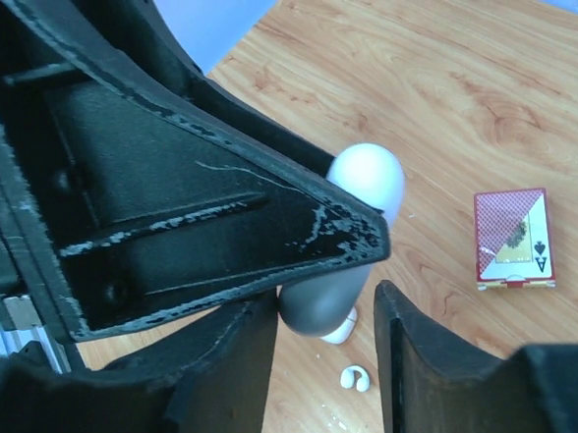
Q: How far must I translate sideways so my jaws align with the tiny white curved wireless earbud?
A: Right: 1.1cm
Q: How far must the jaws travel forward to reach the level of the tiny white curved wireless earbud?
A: Around 6.9cm
